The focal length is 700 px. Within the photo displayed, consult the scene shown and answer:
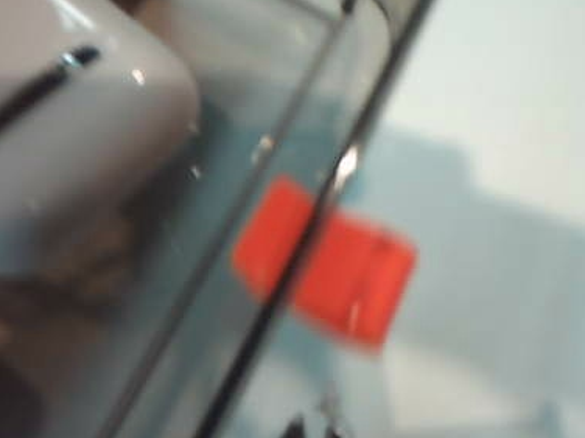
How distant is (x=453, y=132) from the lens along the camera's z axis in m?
0.247

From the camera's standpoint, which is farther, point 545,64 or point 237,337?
point 545,64

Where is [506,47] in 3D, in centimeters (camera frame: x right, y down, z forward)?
(8.2, -6.6, 26.2)

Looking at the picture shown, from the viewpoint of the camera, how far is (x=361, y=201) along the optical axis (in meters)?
0.234

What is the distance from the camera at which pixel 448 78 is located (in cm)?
25.4

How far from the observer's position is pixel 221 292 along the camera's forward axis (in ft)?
0.722

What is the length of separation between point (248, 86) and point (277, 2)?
0.037 meters

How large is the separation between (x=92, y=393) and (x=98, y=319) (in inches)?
0.81

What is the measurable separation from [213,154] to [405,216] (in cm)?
6.6

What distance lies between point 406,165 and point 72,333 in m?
0.116

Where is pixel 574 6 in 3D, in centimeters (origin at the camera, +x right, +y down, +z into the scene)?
(11.5, -8.6, 27.2)

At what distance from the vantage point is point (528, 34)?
26.5cm

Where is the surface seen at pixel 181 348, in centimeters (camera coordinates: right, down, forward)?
(-3.2, 3.7, 21.4)

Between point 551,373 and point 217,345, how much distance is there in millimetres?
105

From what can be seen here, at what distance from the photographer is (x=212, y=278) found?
22.1 centimetres

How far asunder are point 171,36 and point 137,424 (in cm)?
12.6

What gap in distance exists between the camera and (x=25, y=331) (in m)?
0.212

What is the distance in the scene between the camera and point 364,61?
251mm

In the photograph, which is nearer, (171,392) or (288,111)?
(171,392)

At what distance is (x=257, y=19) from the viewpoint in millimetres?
254
